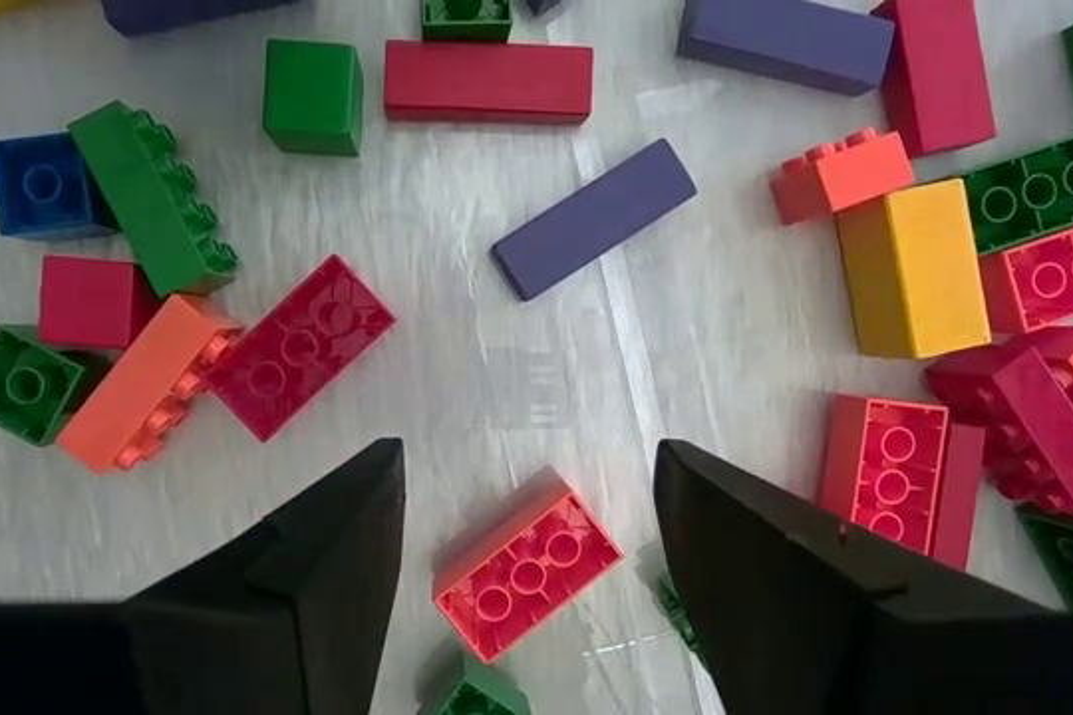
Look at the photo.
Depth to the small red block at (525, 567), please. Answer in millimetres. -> 235mm
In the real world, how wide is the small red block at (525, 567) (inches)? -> 1.6in
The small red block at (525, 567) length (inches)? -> 2.5in
